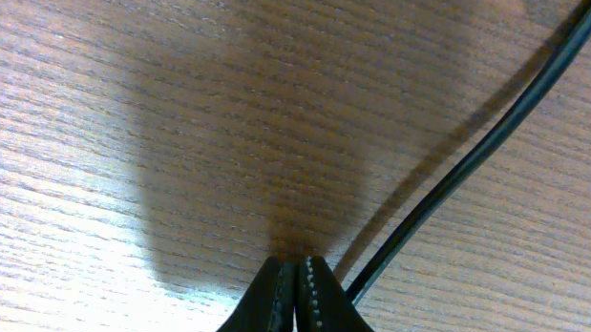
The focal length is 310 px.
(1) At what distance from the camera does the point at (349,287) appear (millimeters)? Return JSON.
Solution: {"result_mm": 100}
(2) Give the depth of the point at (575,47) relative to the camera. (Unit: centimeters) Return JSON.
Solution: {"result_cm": 8.3}
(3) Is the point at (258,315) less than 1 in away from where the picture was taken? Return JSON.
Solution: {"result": false}
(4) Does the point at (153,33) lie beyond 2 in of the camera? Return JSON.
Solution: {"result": true}
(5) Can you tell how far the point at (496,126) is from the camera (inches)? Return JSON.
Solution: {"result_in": 3.5}
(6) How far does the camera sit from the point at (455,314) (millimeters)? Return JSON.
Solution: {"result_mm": 110}
